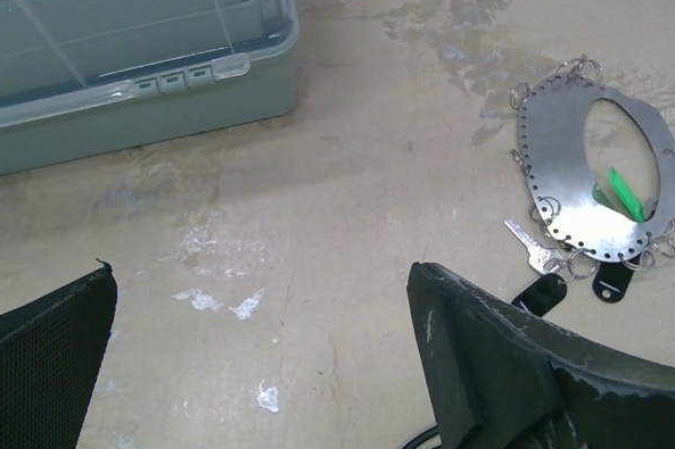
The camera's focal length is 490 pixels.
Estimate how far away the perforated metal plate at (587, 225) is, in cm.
41.3
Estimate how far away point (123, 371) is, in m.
0.378
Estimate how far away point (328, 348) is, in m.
0.366
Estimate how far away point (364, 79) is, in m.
0.458
